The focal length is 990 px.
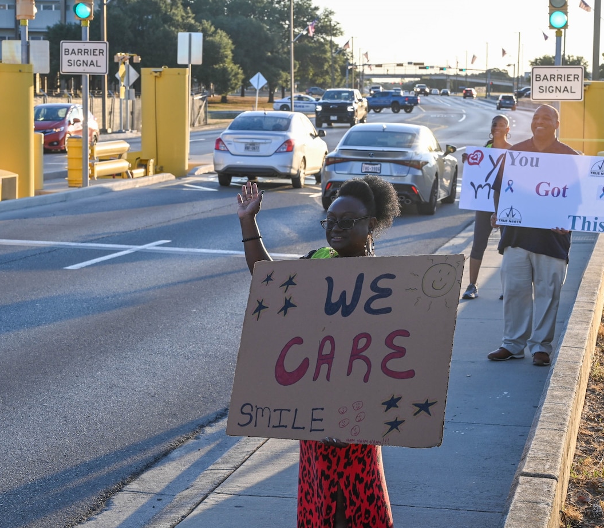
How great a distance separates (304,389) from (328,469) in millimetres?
280

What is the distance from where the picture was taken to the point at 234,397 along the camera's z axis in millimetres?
3268

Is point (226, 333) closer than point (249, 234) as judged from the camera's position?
No

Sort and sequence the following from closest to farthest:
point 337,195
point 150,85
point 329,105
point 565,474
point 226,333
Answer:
1. point 337,195
2. point 565,474
3. point 226,333
4. point 150,85
5. point 329,105

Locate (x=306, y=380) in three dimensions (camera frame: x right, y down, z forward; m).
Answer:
(0.01, 0.38, 3.19)

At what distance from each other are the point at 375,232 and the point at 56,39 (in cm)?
7714

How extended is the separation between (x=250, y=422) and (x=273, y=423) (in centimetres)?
8

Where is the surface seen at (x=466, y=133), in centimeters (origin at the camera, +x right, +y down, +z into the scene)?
(829, -658, 5011)

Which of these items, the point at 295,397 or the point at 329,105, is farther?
the point at 329,105

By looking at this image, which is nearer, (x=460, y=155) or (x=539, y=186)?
(x=539, y=186)

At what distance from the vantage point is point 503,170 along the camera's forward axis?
755 cm

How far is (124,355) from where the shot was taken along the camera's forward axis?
7882 millimetres

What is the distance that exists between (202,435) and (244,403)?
3.02 metres

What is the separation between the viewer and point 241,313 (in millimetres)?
9502

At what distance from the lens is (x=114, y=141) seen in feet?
72.5

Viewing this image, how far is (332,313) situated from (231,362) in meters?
4.65

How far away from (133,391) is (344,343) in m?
4.07

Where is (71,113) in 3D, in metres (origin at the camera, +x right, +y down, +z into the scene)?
(-7.35, -4.80, 31.75)

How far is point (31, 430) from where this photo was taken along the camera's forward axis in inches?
240

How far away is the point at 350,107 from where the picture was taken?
51.7 meters

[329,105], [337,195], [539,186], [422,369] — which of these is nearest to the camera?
[422,369]

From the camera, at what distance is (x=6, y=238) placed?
45.1ft

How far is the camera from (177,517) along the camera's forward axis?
4.73 m
